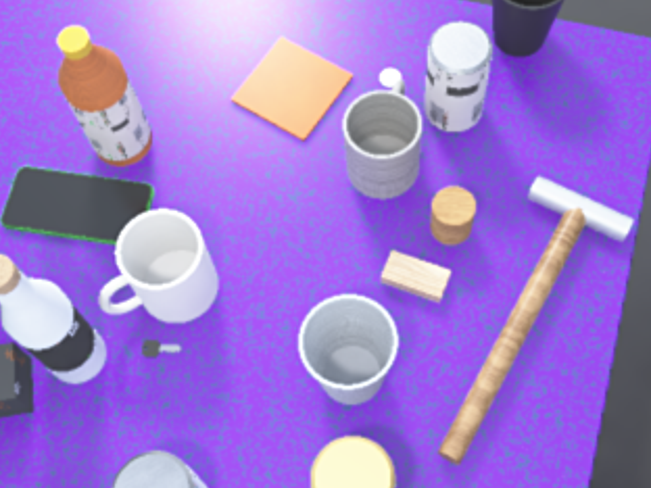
<question>Could you work out the distance between the phone at (74, 205) and the spot at pixel (380, 422)?
(A) 7.5 inches
(B) 16.4 inches</question>
<answer>(B)</answer>
<question>i need the depth for the phone at (74, 205)
(A) 70.5 inches
(B) 42.4 inches</question>
<answer>(B)</answer>
<question>The spot at pixel (403, 36): how much farther than the cup at (349, 347)?
(A) 6.2 inches
(B) 11.2 inches</question>
<answer>(A)</answer>
